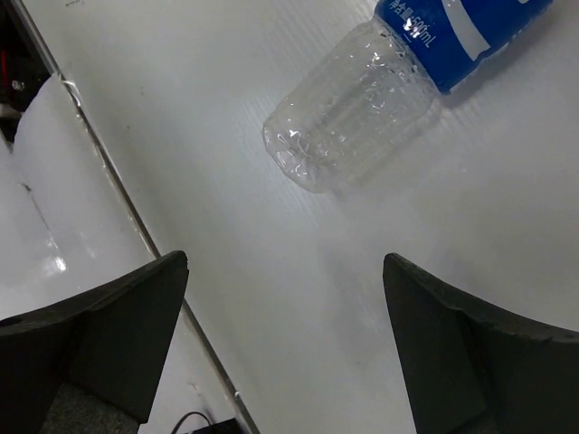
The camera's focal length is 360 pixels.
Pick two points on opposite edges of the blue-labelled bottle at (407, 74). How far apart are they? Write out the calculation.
Real size ≈ 6.3 cm
Opposite edges: (362, 24), (432, 102)
Apparent size = √((432 − 362)² + (102 − 24)²) = 105 px
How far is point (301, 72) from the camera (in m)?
0.26
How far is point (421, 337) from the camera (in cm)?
10.3
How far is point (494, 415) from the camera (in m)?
0.07
